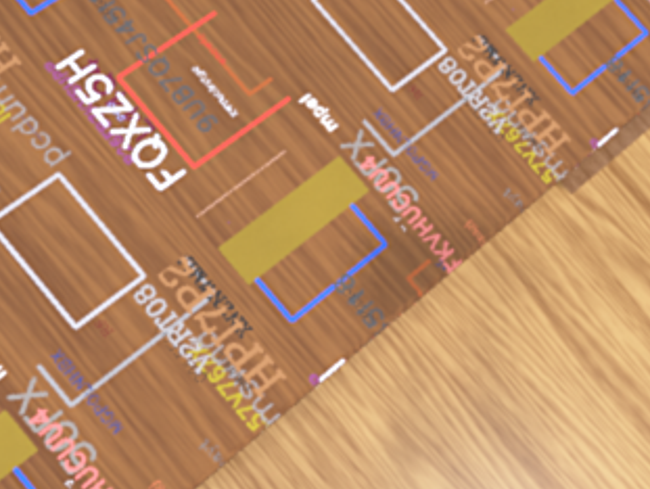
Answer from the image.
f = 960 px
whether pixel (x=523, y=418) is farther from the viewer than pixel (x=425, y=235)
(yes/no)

yes

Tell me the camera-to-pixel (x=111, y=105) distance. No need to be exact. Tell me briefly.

That's 0.36m.

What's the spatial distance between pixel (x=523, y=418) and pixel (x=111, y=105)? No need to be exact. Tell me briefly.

Straight line: 1.01m.

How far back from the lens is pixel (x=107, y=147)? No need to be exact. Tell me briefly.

Its depth is about 0.36m.

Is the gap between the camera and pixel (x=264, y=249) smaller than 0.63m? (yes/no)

yes

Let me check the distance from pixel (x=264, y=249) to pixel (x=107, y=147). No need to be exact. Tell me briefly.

Roughly 0.07m.

